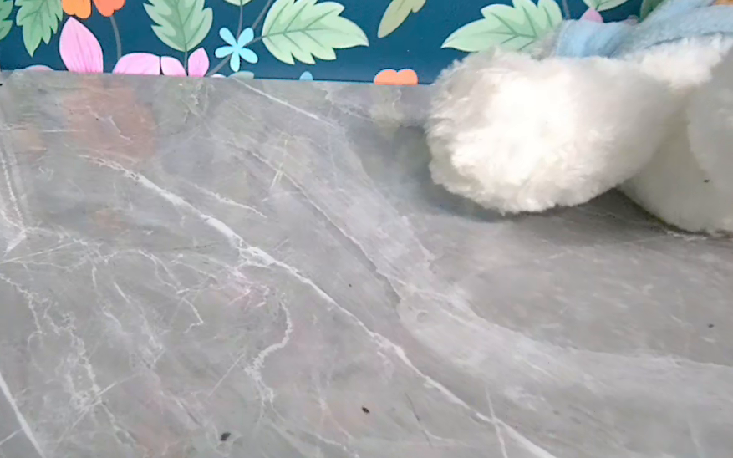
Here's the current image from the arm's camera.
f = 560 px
The difference in camera distance, the surface at (x=273, y=57) minus the surface at (x=445, y=166), is one hundred fifty-four millimetres.
The difference in camera distance, the surface at (x=169, y=65) minus the surface at (x=385, y=245), is one hundred thirty-four millimetres.
The difference in camera distance, the surface at (x=173, y=249) minus the surface at (x=19, y=452), is ninety-one millimetres.
